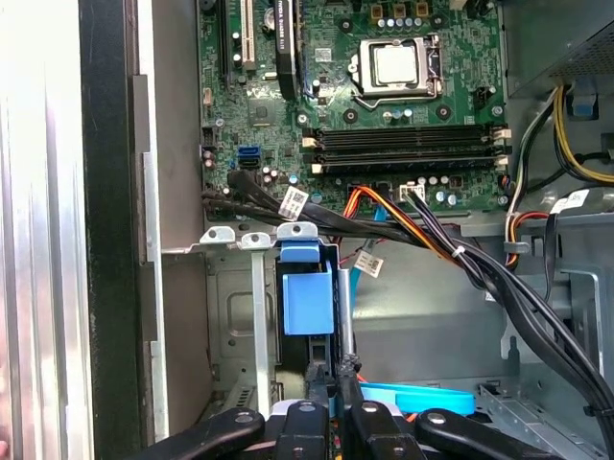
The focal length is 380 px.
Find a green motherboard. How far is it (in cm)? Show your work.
Position in the image: (246, 112)
Endpoints: (201, 106), (504, 106)
Apparent size = 504 - 201 = 303 px
Real size ≈ 24.5 cm
Depth = focal length × real size / apparent size = 380 × 24.5 / 303 = 30.7 cm
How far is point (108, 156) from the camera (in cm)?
14.6
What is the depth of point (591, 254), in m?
0.219
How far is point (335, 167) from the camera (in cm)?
28.4
